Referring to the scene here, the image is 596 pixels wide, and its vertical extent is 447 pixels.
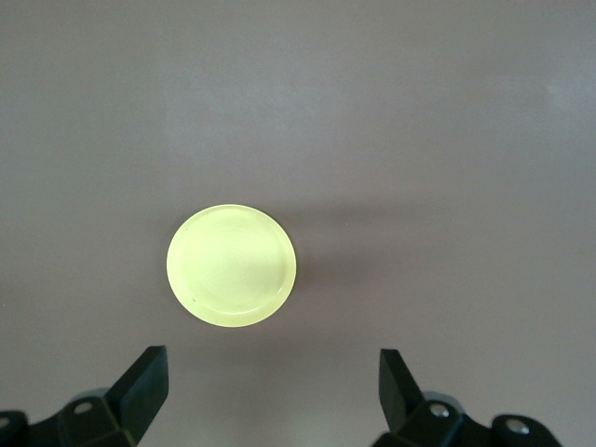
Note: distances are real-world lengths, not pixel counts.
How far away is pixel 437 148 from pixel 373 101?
0.12 metres

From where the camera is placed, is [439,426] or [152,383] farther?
[152,383]

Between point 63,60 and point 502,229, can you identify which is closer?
point 63,60

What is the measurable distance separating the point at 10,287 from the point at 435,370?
663mm

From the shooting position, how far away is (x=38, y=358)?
54.3cm

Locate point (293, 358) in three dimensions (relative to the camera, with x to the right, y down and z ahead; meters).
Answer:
(-0.010, 0.213, 0.570)

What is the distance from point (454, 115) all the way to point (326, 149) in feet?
0.62

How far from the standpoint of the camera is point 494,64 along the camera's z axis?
0.50 meters

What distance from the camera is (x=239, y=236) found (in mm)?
526

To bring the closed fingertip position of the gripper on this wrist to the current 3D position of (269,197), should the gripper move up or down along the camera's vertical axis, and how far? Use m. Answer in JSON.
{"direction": "up", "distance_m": 0.099}

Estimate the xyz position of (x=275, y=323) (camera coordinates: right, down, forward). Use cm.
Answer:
(-3.9, 15.3, 55.8)

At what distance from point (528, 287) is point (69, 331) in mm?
714

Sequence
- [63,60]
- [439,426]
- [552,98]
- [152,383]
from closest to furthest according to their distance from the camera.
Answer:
1. [439,426]
2. [152,383]
3. [63,60]
4. [552,98]

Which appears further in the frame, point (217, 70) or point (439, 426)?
point (217, 70)

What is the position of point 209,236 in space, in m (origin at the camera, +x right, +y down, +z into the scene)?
(-0.132, 0.016, 0.523)

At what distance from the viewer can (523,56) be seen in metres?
0.50

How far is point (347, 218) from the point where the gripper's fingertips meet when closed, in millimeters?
383

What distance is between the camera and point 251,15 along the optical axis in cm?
47.1

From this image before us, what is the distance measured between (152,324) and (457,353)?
0.49m

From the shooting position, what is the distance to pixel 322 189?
0.52 metres

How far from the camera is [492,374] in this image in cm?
59.1

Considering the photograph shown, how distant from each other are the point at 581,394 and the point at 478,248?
322 millimetres

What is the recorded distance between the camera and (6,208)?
1.634ft

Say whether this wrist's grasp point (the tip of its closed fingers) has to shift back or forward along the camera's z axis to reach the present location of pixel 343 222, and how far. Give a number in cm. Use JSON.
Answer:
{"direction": "forward", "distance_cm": 36.9}

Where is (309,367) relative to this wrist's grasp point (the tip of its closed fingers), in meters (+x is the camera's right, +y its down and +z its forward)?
(0.026, 0.168, 0.411)

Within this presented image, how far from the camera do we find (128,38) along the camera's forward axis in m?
0.47

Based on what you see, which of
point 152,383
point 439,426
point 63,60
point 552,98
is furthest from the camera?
point 552,98
